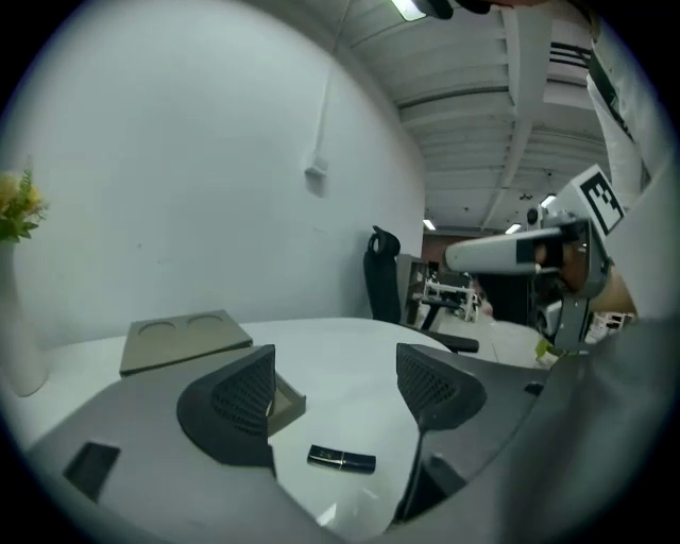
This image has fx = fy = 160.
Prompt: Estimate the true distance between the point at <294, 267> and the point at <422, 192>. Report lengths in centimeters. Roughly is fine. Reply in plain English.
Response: The Euclidean distance from the point at <294, 267> to the point at <422, 192> measures 210 cm.

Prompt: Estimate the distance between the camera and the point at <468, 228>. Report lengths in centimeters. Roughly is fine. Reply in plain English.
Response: The camera is separated from the point at <468, 228> by 384 cm.

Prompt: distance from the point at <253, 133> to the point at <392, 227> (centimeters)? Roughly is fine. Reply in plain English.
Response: Taking depth into account, the point at <253, 133> and the point at <392, 227> are 110 cm apart.

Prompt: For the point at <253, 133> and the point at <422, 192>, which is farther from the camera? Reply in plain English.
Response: Of the point at <253, 133> and the point at <422, 192>, the more distant from the viewpoint is the point at <422, 192>.

